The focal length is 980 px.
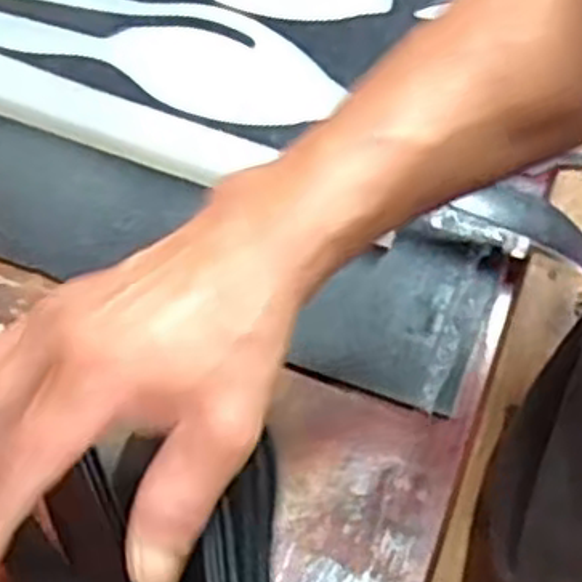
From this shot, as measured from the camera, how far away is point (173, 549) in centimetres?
35.2

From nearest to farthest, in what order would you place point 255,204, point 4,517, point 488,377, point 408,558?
point 4,517
point 255,204
point 408,558
point 488,377

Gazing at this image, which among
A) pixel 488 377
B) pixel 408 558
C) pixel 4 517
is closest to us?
pixel 4 517

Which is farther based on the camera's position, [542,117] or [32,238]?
[32,238]

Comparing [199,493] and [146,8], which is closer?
[199,493]

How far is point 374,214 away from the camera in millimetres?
376

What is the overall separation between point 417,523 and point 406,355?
9.9cm

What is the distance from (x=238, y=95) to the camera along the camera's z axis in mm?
649

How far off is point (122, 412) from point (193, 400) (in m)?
0.03

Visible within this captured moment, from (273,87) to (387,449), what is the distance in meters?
0.26

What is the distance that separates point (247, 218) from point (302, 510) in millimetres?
216

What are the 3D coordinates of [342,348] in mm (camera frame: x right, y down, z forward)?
(30, 34, 576)

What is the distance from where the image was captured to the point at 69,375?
1.092 feet

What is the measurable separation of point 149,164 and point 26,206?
0.08 metres

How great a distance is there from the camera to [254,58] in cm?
66.3

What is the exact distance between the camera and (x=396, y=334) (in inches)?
22.90

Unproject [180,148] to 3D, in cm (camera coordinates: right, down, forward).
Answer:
(-7.1, -9.1, 62.6)

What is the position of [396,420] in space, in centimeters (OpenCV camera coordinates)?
(6.0, 7.3, 56.0)

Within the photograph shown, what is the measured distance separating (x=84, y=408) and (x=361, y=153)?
0.14 metres

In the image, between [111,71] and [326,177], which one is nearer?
[326,177]

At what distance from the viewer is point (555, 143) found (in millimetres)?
418

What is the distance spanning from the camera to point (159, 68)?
0.65m

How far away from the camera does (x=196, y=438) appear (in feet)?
1.14
